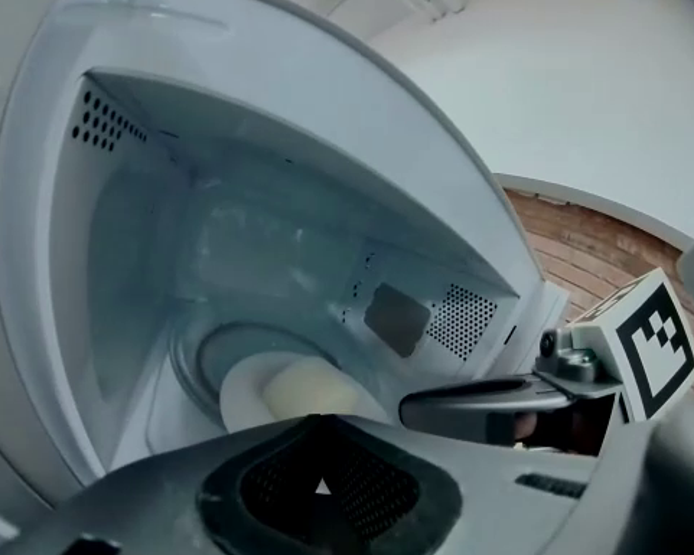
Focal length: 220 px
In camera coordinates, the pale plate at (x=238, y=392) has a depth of 14.1 centimeters.
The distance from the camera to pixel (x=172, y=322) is 19.8 centimeters.
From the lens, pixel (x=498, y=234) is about 11.5 centimeters away.
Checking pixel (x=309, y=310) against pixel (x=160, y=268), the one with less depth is pixel (x=160, y=268).
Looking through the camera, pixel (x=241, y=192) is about 26.7 centimeters away.
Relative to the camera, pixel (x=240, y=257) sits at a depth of 30.5 centimeters.
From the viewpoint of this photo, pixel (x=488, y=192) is 9.8 centimeters away.
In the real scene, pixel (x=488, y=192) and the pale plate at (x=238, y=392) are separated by 20.5 centimeters, point to point.
